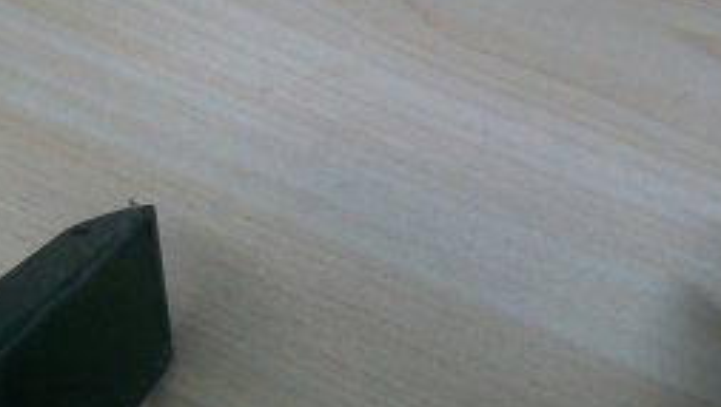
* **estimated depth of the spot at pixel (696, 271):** 4.0 inches
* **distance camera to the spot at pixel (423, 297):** 4.0 inches
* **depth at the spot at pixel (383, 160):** 4.5 inches
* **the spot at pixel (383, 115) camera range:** 4.7 inches
